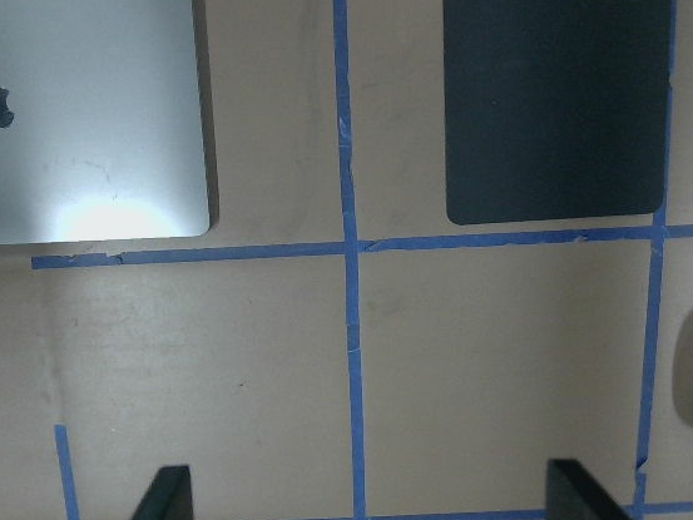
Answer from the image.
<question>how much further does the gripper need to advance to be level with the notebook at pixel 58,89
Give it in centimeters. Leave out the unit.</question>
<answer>28.0</answer>
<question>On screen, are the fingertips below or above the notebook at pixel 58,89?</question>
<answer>below</answer>
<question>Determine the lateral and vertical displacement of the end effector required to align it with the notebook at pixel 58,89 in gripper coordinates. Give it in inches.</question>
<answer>left: 8.0, then up: 6.1</answer>
